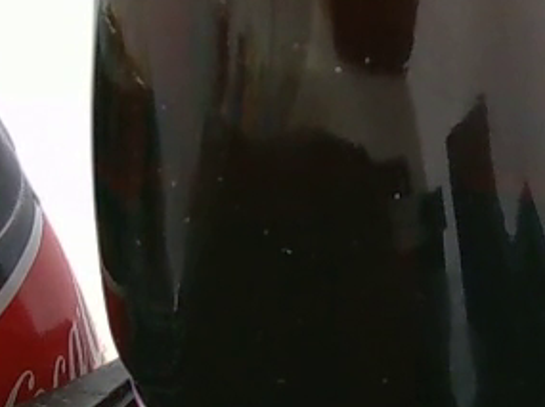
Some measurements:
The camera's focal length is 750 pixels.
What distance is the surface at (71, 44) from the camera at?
438 mm
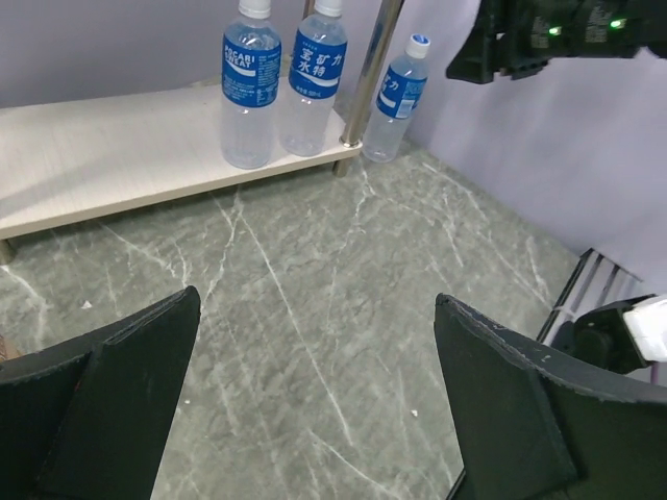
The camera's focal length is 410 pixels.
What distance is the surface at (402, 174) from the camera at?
708 mm
